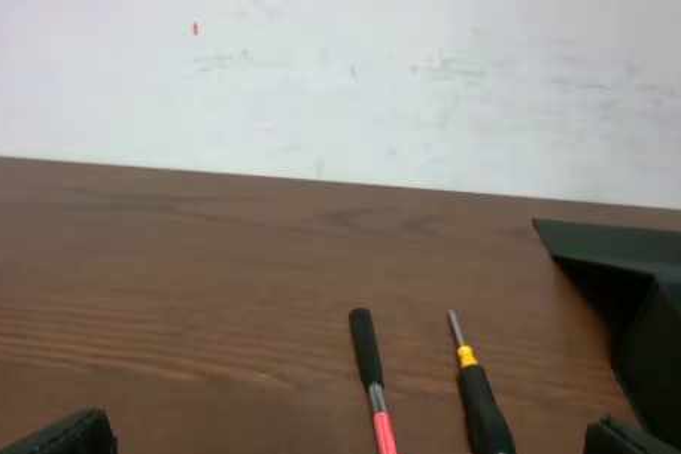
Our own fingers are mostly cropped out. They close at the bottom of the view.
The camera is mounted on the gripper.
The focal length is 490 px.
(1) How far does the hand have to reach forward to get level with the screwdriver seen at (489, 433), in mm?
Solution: 138 mm
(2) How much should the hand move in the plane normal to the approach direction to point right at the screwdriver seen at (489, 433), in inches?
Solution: 3.1 in to the right, 5.4 in down
